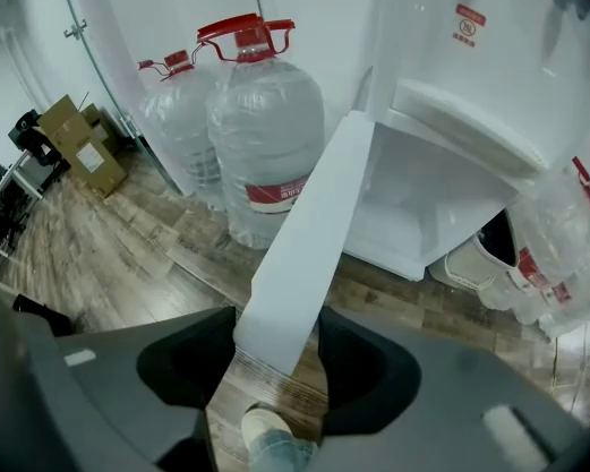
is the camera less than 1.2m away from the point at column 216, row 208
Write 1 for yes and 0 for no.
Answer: 1
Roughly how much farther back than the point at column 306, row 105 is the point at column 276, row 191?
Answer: Close to 0.115m.
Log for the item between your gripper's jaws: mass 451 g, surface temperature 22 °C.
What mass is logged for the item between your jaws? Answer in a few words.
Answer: 451 g
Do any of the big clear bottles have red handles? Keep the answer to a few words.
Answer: Yes, they do.
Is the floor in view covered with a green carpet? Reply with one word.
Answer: No
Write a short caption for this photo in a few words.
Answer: Gripper holding a white object near water bottles
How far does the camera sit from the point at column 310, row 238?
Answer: Estimated at 0.111m.
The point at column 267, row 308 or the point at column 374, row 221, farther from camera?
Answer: That would be the point at column 374, row 221.
